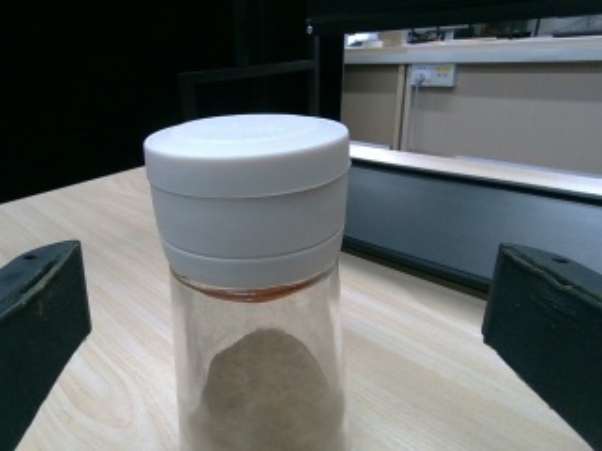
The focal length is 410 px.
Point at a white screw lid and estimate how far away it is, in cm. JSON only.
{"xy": [247, 170], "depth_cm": 8.9}
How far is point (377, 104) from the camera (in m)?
1.755
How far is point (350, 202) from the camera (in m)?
0.416
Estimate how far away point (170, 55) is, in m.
1.504
